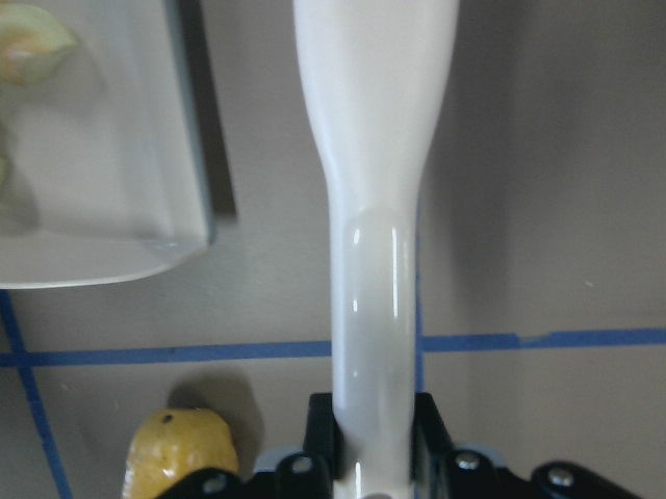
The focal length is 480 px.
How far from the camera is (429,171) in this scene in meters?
0.232

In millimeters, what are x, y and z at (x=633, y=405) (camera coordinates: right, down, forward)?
(160, 87, 261)

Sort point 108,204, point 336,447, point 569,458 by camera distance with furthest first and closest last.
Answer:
point 569,458 → point 108,204 → point 336,447

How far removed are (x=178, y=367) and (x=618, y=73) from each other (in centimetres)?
27.3

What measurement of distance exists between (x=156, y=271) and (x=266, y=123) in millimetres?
103

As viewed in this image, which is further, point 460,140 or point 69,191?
point 69,191

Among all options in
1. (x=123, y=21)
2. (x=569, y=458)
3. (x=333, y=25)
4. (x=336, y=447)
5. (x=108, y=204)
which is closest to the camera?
(x=333, y=25)

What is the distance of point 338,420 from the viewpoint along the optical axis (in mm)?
135

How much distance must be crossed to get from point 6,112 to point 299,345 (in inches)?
7.63

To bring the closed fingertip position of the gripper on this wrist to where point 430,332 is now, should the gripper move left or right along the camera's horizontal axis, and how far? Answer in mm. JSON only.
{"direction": "right", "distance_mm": 38}

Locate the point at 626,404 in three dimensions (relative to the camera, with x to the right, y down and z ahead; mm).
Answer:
(157, 87, 261)

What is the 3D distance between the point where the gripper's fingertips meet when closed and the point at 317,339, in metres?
0.111

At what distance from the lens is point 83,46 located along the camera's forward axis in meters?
0.228

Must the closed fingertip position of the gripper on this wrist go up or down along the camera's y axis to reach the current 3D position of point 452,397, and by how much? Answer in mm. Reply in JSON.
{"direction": "down", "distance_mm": 25}

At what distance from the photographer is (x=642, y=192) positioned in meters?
0.225

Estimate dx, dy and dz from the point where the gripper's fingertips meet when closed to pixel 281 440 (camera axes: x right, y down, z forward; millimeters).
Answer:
(-46, 59, 134)

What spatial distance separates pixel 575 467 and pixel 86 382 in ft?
0.928

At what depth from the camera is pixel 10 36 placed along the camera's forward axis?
0.727 feet

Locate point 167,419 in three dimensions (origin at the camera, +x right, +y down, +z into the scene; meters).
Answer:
(-0.094, 0.094, 0.262)

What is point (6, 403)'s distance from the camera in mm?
308

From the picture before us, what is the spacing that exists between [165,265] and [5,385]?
147 mm

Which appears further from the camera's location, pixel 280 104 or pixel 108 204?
pixel 108 204

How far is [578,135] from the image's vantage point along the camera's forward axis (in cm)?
22.0

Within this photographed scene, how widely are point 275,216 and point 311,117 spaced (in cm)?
12.6

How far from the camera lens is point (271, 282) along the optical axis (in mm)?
259

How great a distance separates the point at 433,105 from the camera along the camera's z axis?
122 millimetres

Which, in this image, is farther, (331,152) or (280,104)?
(280,104)
